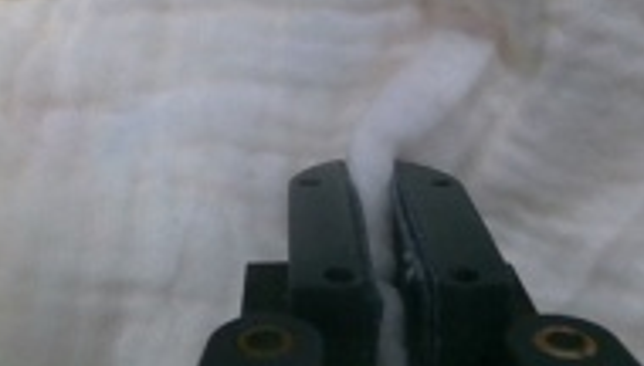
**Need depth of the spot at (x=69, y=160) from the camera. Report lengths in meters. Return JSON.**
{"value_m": 0.106}

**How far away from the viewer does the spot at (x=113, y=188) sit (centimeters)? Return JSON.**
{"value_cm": 10.2}

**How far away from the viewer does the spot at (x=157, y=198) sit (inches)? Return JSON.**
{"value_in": 3.9}

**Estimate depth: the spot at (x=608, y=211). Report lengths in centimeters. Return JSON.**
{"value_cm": 9.8}

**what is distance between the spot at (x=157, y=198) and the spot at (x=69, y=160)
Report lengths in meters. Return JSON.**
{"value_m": 0.017}

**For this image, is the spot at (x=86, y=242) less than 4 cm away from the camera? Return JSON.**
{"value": false}

